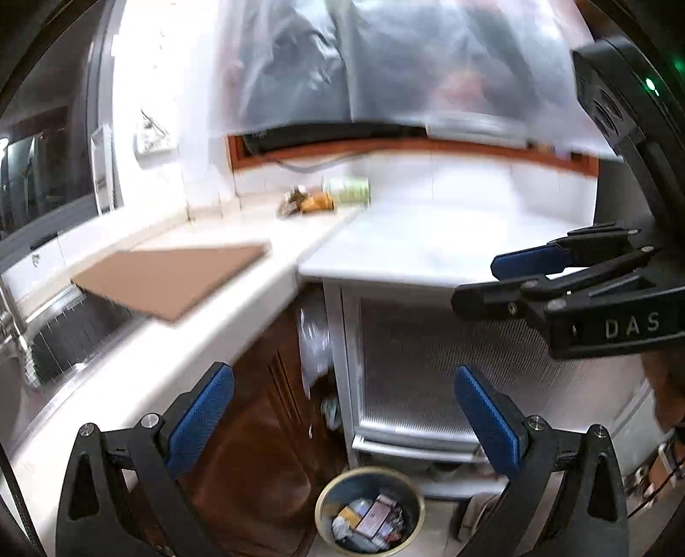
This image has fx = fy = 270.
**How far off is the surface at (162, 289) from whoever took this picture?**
~9.5 inches

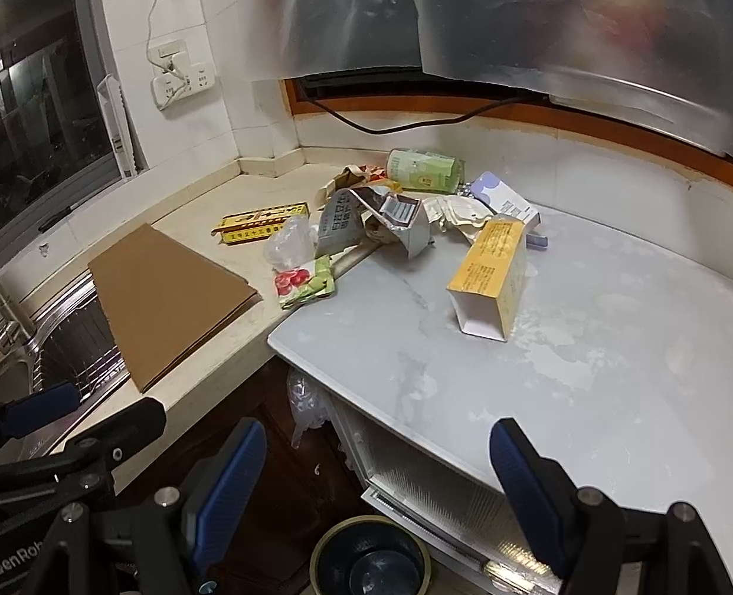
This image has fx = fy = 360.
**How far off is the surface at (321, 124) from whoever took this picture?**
~26.1 inches

